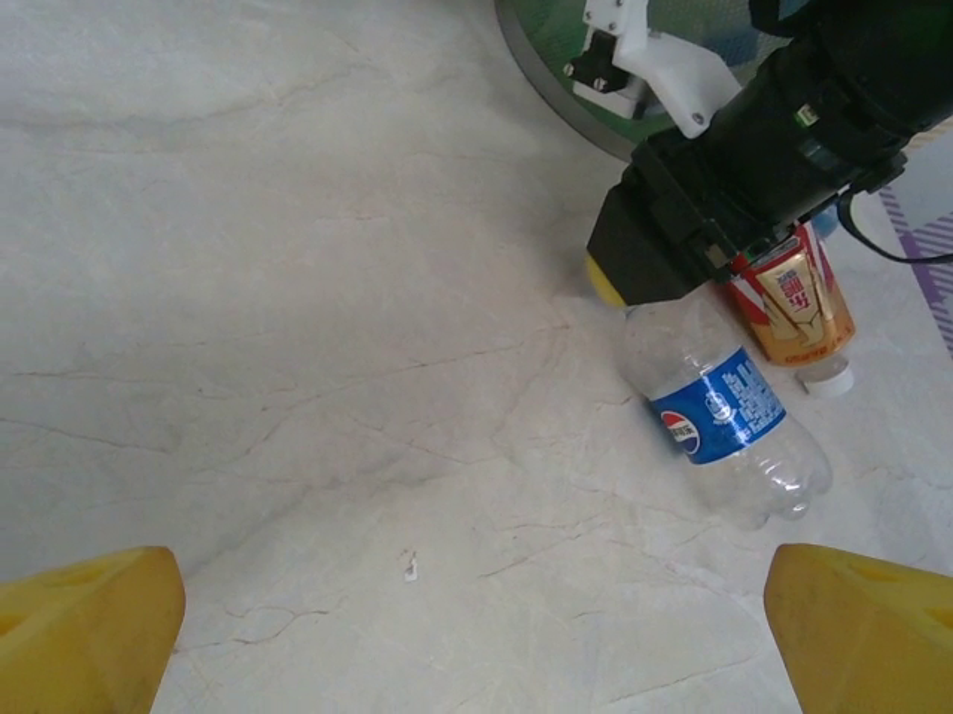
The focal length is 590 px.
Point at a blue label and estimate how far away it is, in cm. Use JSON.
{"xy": [730, 408], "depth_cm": 29.1}
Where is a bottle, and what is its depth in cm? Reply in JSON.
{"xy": [763, 467], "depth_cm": 29.3}
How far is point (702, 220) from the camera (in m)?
0.232
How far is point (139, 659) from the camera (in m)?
0.082
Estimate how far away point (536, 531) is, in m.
0.274
